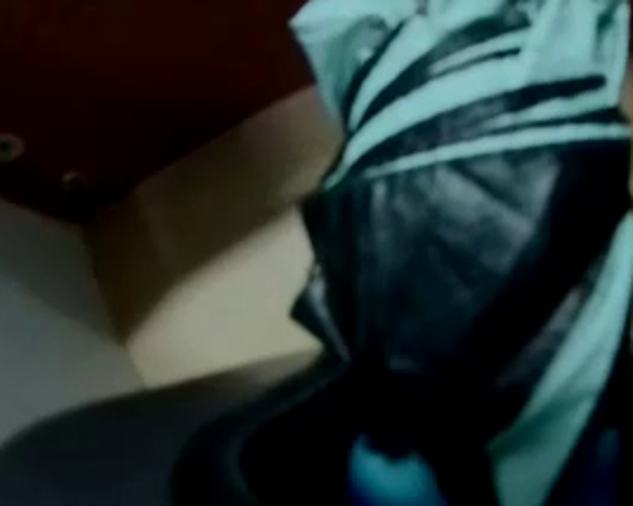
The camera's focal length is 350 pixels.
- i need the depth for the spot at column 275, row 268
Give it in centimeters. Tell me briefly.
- Its depth is about 13.4 cm.
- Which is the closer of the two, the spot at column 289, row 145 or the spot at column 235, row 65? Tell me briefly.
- The spot at column 235, row 65 is in front.
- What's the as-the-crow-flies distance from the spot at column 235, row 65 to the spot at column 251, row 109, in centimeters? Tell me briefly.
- Straight line: 2.5 cm.
